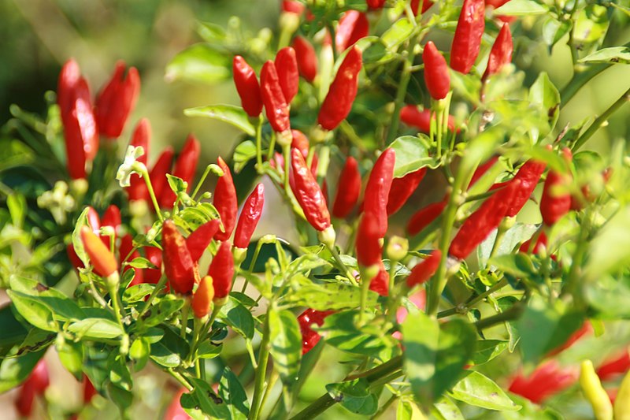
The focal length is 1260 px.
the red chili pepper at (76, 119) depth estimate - 45.7 cm
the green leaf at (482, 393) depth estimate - 36.3 cm
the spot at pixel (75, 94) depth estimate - 46.2 cm
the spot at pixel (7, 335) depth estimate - 42.3 cm
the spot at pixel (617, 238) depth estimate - 27.7 cm
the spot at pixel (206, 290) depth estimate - 35.2 cm
